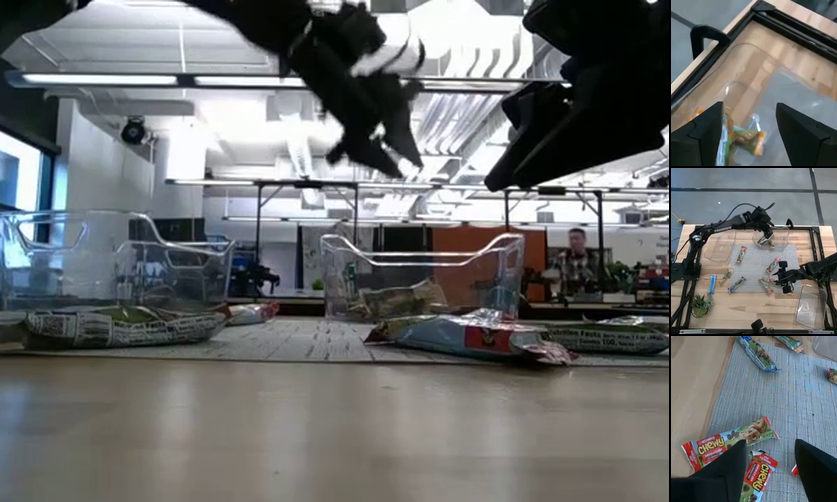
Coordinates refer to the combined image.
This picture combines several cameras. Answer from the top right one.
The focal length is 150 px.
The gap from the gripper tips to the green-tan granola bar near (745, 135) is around 168 mm.
